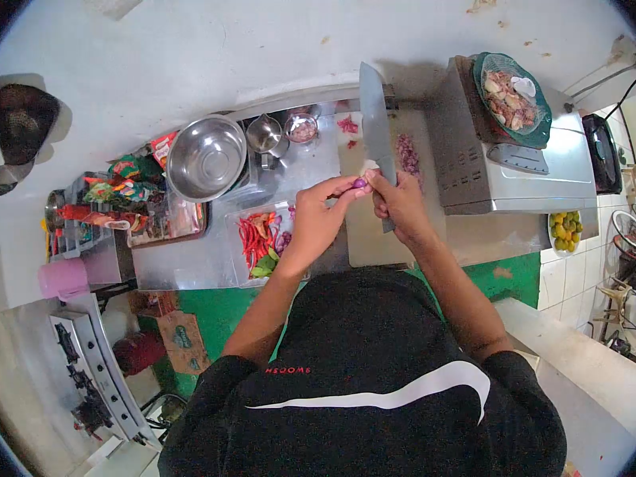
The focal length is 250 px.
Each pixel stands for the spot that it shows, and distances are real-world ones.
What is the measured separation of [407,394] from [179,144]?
2.299 feet

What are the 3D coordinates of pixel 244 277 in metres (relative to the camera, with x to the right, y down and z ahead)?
(-0.217, 0.115, 0.692)

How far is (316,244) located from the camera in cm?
36.8

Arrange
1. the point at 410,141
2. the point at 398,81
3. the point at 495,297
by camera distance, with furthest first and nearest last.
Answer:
1. the point at 495,297
2. the point at 410,141
3. the point at 398,81

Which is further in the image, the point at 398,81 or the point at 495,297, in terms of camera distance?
the point at 495,297

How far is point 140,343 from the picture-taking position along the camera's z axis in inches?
58.40

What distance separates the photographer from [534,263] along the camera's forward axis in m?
1.288

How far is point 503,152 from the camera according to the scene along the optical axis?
34.9 centimetres

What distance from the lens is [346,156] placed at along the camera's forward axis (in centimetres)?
64.3

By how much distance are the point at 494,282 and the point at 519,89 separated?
1.404 meters

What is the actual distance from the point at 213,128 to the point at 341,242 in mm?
462

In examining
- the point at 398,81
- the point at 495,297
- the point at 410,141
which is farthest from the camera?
the point at 495,297

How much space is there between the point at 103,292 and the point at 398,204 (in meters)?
1.305

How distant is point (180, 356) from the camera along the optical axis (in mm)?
1576

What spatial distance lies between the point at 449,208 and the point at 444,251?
0.313 meters

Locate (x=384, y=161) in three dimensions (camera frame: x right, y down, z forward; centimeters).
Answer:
(10.3, -12.0, 35.7)

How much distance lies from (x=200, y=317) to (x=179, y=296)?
0.213m

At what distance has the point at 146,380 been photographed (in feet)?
5.041

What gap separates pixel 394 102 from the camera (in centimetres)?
57.9

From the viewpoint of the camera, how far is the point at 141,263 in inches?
29.12

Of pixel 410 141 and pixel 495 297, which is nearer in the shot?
pixel 410 141

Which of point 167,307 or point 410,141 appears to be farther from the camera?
point 167,307

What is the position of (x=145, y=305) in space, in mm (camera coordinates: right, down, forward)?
(-1285, 489, 1441)
